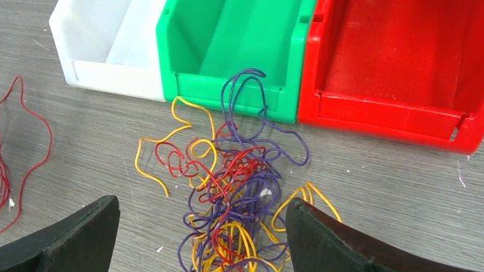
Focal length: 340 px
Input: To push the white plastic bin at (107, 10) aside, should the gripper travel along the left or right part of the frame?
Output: left
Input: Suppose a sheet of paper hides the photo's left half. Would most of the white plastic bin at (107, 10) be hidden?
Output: yes
